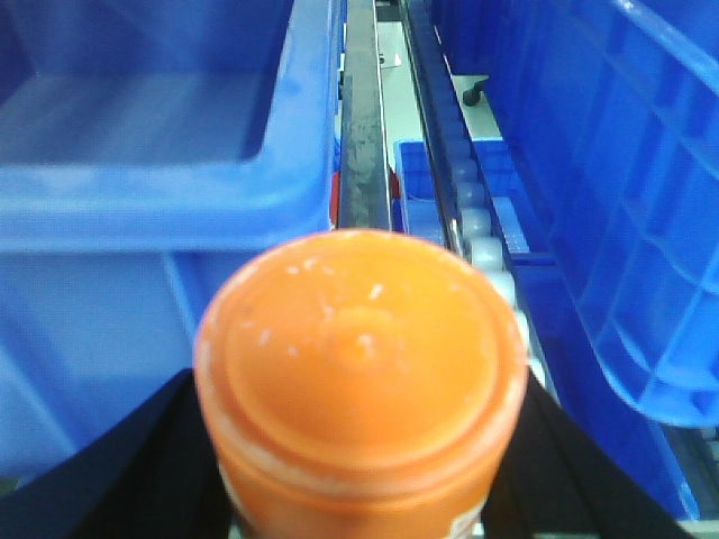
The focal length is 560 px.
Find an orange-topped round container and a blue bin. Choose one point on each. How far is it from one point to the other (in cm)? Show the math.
Orange-topped round container: pixel (361, 358), depth ≈ 7.6 cm
Blue bin: pixel (169, 126), depth ≈ 49.1 cm
Difference in the image plane ≈ 19.7 cm
Depth difference = 49.1 − 7.6 = 41.5 cm
Total distance = √(difference in the image plane² + depth difference²) = √(19.7² + 41.5²) = 45.9 cm
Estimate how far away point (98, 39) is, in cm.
53.8
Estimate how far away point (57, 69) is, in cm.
55.7
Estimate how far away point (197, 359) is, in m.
0.081
